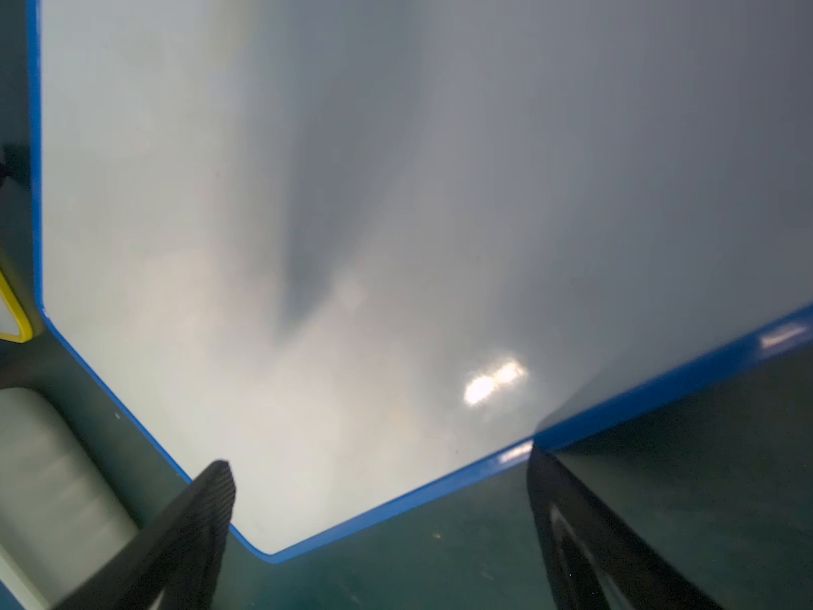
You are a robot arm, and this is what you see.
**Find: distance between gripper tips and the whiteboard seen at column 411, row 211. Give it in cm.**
7.1

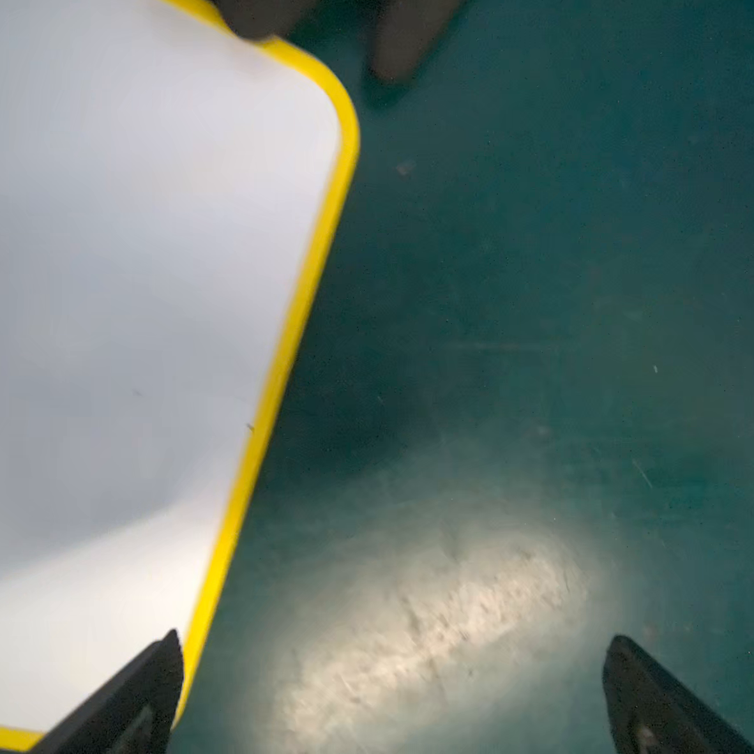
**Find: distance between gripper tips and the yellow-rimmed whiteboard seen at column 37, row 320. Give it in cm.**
12.8

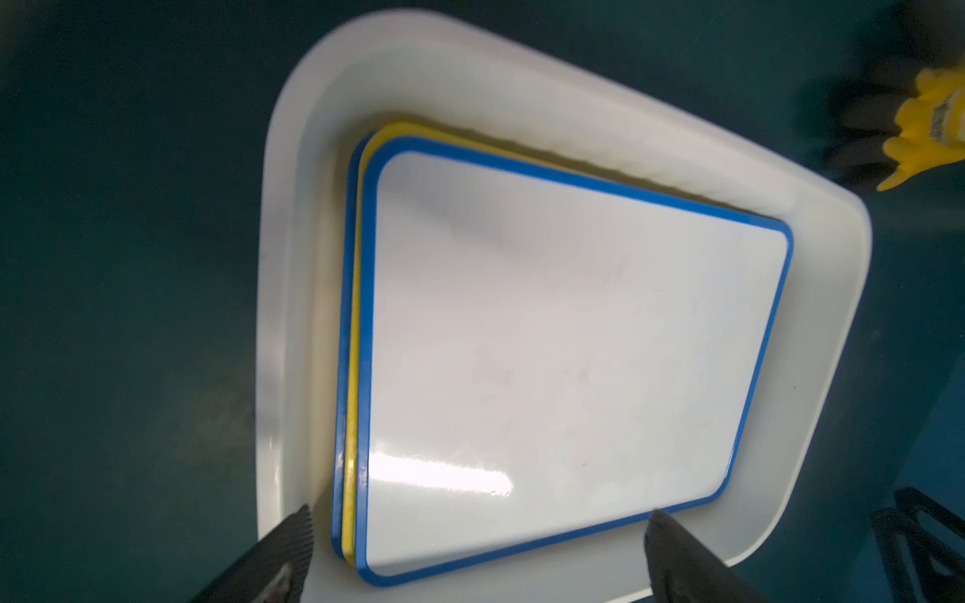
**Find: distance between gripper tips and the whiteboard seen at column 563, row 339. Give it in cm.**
11.4

